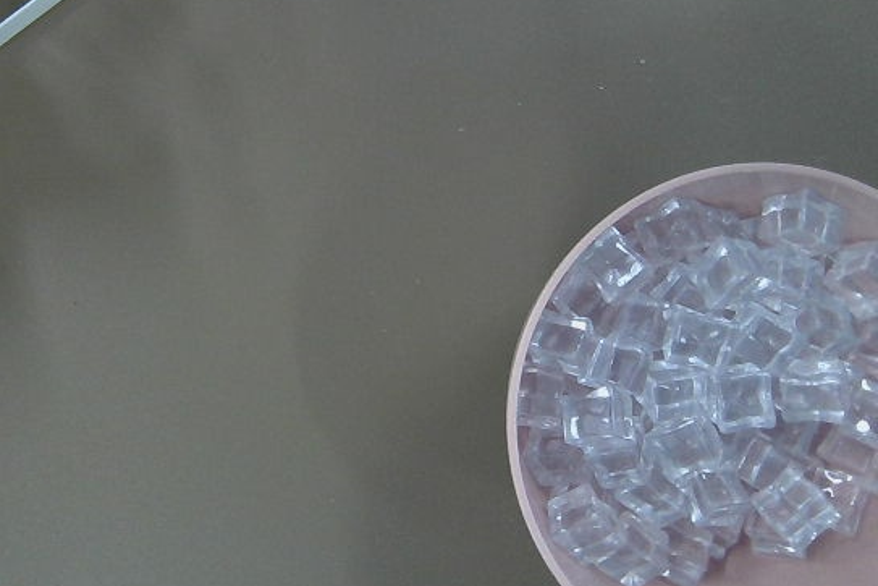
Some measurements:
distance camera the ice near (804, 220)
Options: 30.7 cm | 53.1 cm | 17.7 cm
30.7 cm

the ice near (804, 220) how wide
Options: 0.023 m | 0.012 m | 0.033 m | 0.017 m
0.033 m

